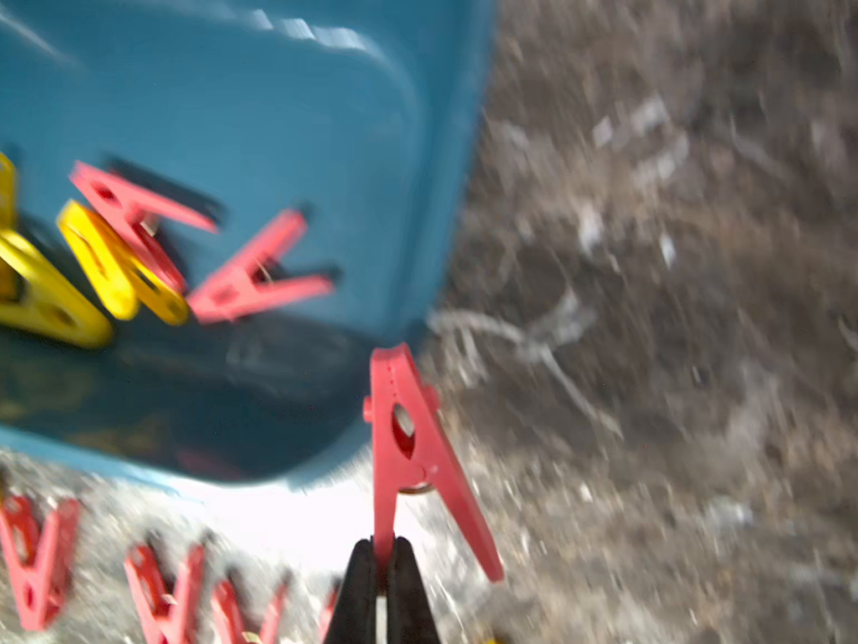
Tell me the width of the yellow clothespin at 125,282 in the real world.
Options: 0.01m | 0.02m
0.02m
